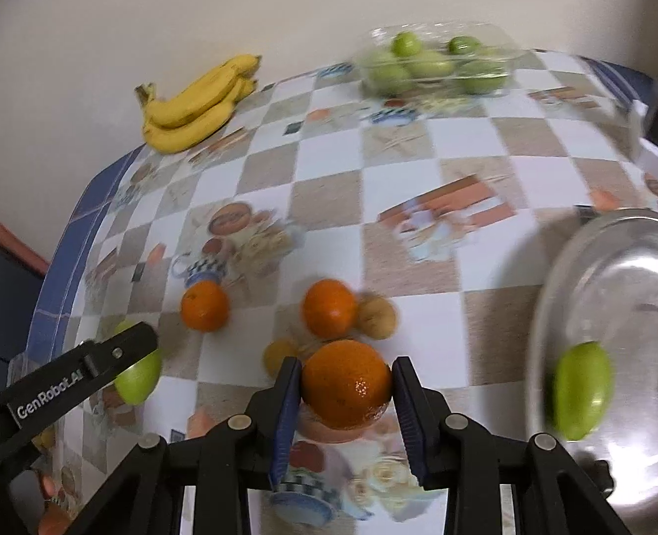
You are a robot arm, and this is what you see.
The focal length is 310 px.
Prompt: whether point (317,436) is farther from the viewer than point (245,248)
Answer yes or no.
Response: No

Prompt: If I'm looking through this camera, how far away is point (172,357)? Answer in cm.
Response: 23.5 cm

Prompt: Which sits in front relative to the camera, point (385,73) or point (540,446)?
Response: Point (540,446)

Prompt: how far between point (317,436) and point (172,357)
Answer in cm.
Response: 15.0 cm

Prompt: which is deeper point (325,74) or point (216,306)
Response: Point (325,74)

